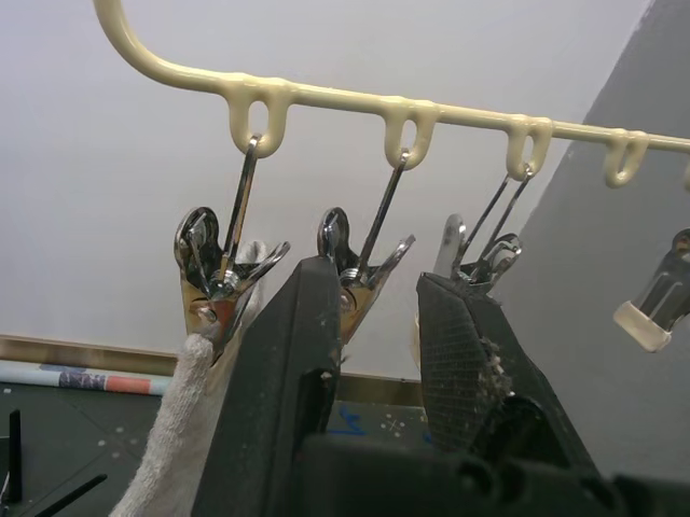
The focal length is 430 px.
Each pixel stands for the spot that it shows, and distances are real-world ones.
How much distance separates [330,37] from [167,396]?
661 mm

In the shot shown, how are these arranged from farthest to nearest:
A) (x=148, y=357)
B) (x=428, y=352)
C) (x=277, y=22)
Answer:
(x=148, y=357)
(x=277, y=22)
(x=428, y=352)

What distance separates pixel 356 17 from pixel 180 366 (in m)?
0.653

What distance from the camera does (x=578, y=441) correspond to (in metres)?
0.065

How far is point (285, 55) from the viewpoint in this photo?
0.664 meters

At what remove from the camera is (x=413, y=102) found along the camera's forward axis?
16.8 cm

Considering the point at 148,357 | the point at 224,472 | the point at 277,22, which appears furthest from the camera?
the point at 148,357

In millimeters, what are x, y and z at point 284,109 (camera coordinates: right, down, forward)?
(-22, -53, 151)

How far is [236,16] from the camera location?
0.622 metres

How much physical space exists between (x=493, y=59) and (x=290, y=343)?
2.567 ft

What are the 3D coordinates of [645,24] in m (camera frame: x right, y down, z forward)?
(0.503, -0.393, 0.712)

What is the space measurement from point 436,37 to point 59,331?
0.915 meters

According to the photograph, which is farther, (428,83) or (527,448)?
(428,83)

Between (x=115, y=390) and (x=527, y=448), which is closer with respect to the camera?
(x=527, y=448)

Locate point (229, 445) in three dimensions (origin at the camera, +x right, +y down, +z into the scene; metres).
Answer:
(-0.018, 0.029, 0.065)

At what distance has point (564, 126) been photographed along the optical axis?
0.196m

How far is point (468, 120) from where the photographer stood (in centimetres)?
18.1

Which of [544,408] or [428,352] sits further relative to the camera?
[428,352]

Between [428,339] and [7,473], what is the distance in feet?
2.781

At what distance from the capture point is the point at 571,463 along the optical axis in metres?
0.063

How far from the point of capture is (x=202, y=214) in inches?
6.31

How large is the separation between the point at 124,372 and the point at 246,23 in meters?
0.735

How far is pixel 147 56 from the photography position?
13.6 centimetres
